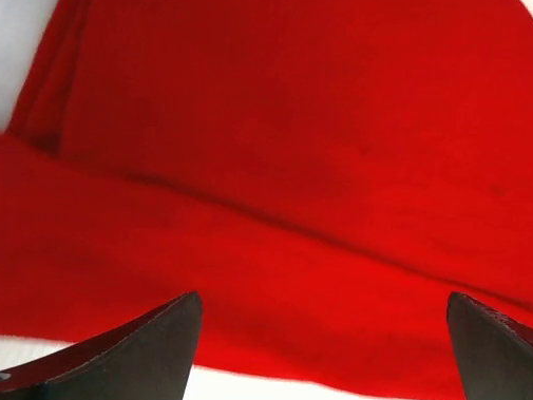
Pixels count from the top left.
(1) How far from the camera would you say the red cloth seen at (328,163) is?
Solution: 18.6 centimetres
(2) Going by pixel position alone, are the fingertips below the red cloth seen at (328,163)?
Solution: Yes
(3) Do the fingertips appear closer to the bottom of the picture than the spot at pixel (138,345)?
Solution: No
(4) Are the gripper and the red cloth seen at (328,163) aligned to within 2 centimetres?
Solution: Yes
